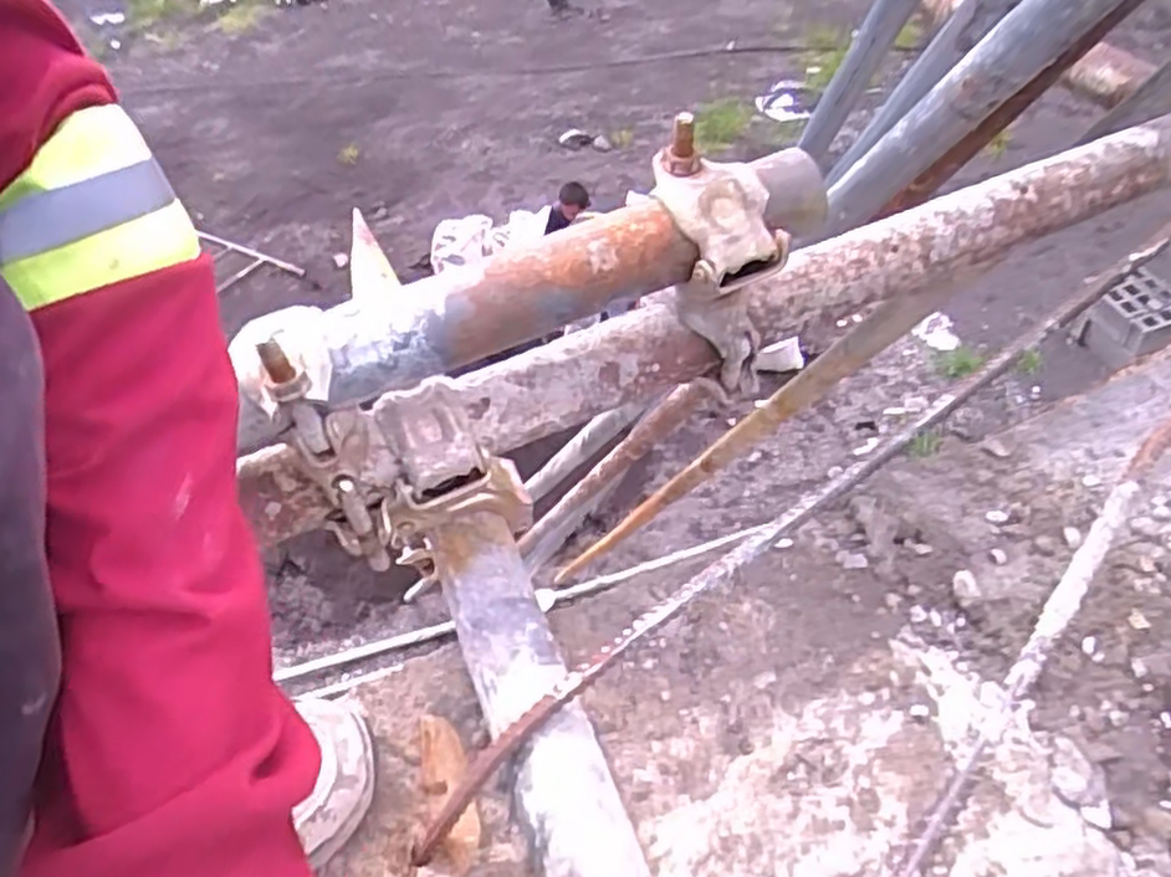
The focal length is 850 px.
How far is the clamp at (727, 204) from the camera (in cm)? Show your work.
Opposite edges: (677, 115), (756, 279)
True span ≈ 9.4 cm
Apparent span = √((756 - 677)² + (279 - 115)²) = 182 px
Depth = focal length × true span / apparent span = 850 × 9.4 / 182 = 43.9 cm
